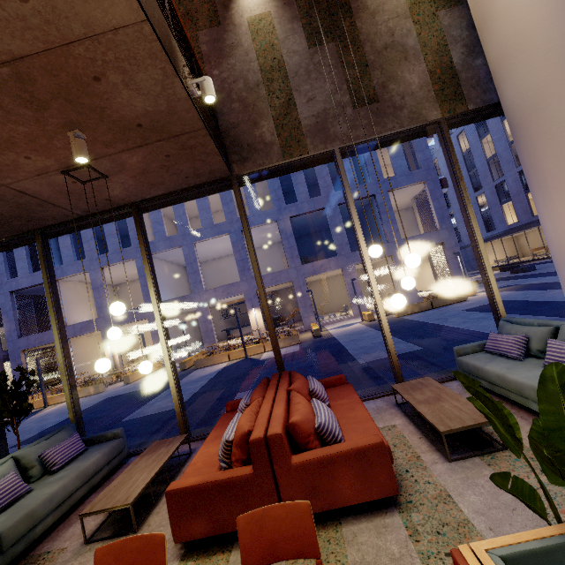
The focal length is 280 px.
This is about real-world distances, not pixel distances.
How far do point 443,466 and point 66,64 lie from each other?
209 inches

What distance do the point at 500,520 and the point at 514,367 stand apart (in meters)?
2.16

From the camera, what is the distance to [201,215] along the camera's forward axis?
22.9 meters

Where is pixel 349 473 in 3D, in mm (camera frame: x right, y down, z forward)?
(602, 1727, 2553)

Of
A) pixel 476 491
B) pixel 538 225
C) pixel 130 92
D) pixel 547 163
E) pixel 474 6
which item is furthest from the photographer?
pixel 538 225

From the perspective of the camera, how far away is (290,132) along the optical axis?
5.34 m

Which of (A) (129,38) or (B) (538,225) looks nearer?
(A) (129,38)

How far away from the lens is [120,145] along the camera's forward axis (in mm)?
3793

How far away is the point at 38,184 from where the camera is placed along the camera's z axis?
4.17 metres

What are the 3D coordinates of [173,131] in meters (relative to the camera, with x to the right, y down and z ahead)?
(-1.46, -2.03, 3.78)

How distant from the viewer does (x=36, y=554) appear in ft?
10.2

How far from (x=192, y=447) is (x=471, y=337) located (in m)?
8.32

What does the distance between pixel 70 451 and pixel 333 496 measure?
13.8 feet

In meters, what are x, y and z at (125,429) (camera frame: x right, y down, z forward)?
(-4.57, 4.28, 8.23)

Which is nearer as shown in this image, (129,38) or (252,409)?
(129,38)

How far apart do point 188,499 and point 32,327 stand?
4949 centimetres

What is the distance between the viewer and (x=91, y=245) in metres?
23.3

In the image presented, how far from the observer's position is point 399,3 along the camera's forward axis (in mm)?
5367

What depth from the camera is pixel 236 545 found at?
2562mm

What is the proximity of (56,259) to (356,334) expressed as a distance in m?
25.4

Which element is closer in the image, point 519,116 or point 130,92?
point 130,92

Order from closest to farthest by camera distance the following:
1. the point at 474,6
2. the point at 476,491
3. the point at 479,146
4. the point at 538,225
the point at 476,491 < the point at 474,6 < the point at 538,225 < the point at 479,146

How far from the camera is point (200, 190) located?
5508 mm
